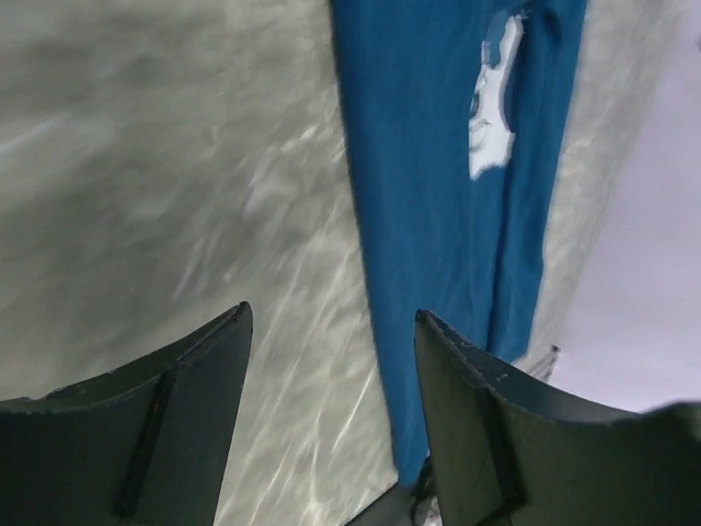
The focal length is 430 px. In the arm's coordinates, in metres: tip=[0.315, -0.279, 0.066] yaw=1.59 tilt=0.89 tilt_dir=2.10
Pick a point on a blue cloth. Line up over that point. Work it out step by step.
Blue cloth: pixel (454, 241)
Spot straight below the gripper: (249, 269)
Gap right in the image ≈ 0.158 m
Gap up in the image ≈ -0.037 m, after correcting for the viewing angle (in raw pixels, the point is above the landing spot)
Image right, in the arm's axes = (cos(yaw), sin(yaw)) = (cos(1.59), sin(1.59)) = (-0.019, 1.000)
Image up, in the arm's axes = (-sin(yaw), cos(yaw)) = (-1.000, -0.019)
Move = gap right * image right + gap up * image up = 0.158 * (-0.019, 1.000) + (-0.037) * (-1.000, -0.019) = (0.034, 0.159) m
Goal = tip + move = (0.315, -0.279) + (0.034, 0.159) = (0.349, -0.120) m
Distance to move = sqrt(0.034^2 + 0.159^2) = 0.163 m
Lined up already (within 0.02 m)? 0.163 >= 0.02, so no
